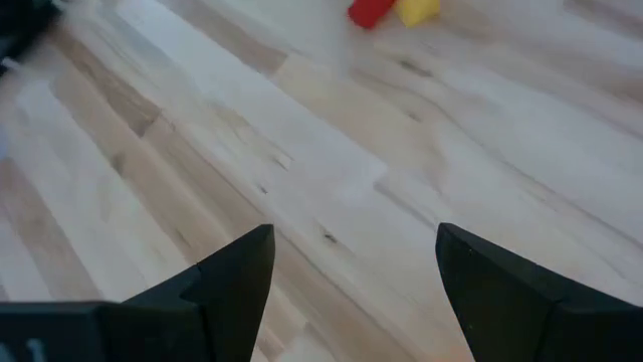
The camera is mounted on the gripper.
left or right from the jaws to the red block seen at x=363, y=18 = right
forward gripper travel left to the red block seen at x=363, y=18 (centimetres) = 22.7
